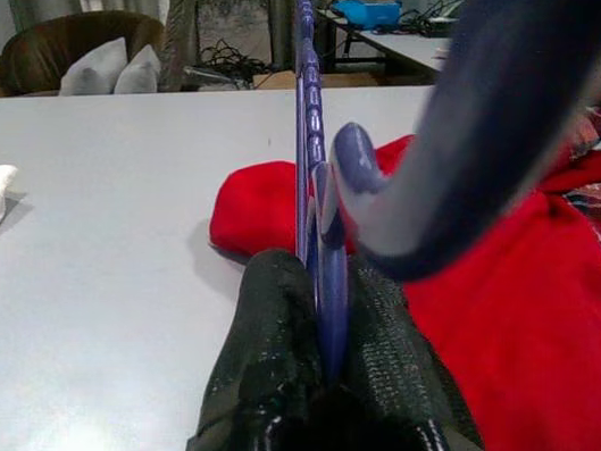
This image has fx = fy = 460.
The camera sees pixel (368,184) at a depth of 6.3 cm.
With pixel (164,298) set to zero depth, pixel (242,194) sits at 5.2 cm.
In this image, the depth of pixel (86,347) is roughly 24.9 cm.
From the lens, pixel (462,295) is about 23.5 cm away.
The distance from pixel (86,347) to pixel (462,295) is 20.5 cm.
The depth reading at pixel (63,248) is 33.8 cm.
